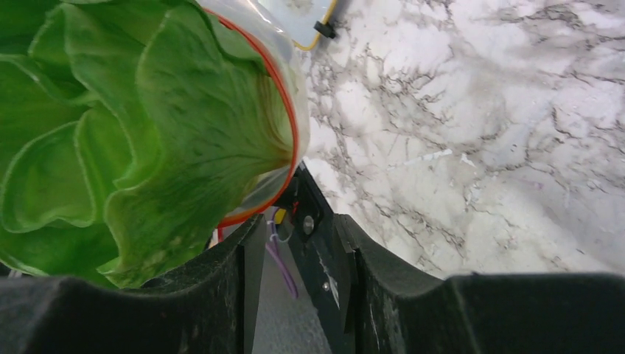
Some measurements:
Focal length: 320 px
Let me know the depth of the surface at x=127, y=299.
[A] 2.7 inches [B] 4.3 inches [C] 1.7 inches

[C]

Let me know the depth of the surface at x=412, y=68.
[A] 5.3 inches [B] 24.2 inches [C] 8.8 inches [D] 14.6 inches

[D]

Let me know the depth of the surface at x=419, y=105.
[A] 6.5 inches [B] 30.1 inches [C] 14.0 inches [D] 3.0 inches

[C]

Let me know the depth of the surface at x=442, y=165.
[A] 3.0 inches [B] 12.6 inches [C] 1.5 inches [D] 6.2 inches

[B]

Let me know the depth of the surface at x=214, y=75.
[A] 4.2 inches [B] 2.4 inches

[A]

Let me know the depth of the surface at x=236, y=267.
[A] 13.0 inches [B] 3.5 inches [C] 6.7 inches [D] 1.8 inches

[B]

